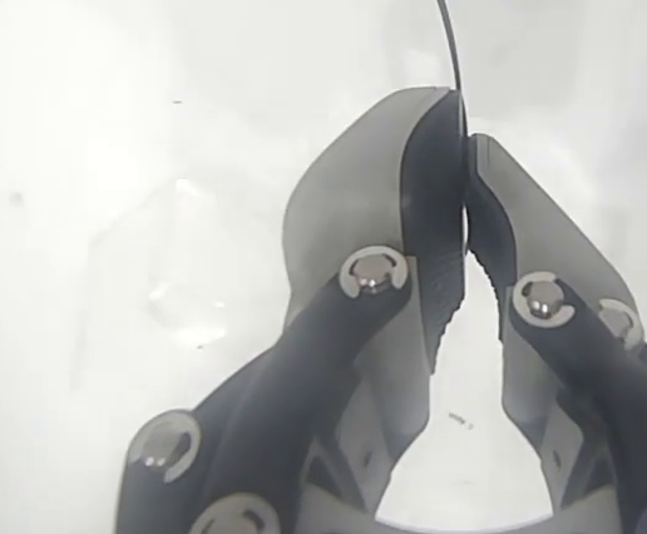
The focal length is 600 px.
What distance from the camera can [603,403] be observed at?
74 millimetres

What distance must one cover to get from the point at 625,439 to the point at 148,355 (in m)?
0.279

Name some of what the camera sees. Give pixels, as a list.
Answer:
- zip tie (448,28)

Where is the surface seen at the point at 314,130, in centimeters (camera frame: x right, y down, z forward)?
(-0.4, -4.4, 20.0)

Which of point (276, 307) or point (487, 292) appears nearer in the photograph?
point (487, 292)

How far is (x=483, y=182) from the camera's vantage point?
0.114 meters

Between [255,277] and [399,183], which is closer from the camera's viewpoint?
[399,183]

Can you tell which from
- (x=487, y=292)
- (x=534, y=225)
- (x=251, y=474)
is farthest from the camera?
(x=487, y=292)

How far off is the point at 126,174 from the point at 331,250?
0.172 m

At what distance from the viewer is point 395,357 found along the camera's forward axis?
0.093 metres

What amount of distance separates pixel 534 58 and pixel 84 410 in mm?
325

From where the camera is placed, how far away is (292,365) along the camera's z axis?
0.085m

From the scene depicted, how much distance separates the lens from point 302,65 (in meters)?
0.186

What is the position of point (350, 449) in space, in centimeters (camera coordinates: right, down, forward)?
(0.4, 2.5, 8.8)

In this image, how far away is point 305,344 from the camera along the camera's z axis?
0.285 feet

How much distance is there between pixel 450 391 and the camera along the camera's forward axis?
0.830 feet

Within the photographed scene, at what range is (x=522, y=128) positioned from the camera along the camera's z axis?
168 millimetres

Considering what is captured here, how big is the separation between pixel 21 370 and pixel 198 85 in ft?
0.779
